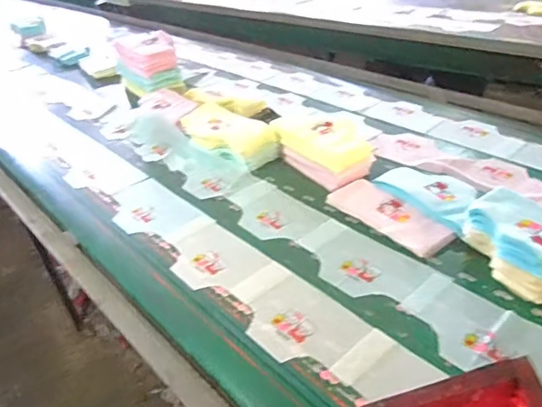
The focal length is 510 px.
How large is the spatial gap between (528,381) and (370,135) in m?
1.165

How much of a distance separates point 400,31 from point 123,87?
1471 mm

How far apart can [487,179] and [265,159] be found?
2.037 ft

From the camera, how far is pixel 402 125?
164.9cm

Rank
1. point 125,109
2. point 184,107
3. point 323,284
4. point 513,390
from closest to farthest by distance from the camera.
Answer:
point 513,390 < point 323,284 < point 184,107 < point 125,109

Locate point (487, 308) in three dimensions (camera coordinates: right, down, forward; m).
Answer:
(0.396, 0.191, 0.918)

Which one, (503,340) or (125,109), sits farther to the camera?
(125,109)

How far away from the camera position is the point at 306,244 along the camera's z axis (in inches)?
45.81

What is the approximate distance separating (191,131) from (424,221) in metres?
0.810

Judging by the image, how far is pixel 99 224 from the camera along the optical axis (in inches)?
53.23

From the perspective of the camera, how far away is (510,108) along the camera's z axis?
1.617 meters

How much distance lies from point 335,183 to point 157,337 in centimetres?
59.8

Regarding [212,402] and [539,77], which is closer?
[212,402]

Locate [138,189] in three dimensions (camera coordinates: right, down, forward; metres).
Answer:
(-0.375, -0.042, 1.482)

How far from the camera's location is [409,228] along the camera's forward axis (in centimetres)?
114.7

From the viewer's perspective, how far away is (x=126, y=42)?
222.7 centimetres

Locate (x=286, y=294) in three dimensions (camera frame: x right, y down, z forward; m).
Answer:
(0.032, 0.183, 1.042)

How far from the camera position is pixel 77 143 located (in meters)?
1.838

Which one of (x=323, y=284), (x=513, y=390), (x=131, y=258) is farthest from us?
(x=131, y=258)

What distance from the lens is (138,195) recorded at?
1.456m

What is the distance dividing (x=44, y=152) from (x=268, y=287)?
1152 mm

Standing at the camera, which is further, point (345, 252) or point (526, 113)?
point (526, 113)

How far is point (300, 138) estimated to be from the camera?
57.58 inches
